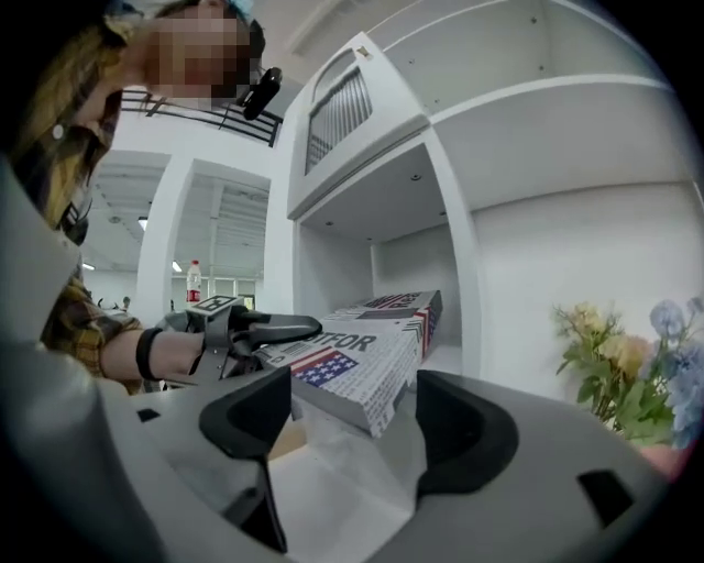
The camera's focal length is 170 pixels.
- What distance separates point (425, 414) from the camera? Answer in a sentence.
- Point (425, 414) appears at a camera distance of 3 inches.
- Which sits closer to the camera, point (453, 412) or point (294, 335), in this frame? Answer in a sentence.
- Between point (453, 412) and point (294, 335), the lens is nearest to point (453, 412).
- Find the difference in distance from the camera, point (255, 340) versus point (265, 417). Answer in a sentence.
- The depth of point (255, 340) minus the depth of point (265, 417) comes out to 5 inches.
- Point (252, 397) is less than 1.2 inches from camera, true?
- nope
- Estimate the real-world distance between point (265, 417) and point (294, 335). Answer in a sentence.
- A string stretched from point (265, 417) to point (294, 335) would measure 5 inches.
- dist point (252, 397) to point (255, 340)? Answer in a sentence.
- Between point (252, 397) and point (255, 340), the distance is 6 inches.
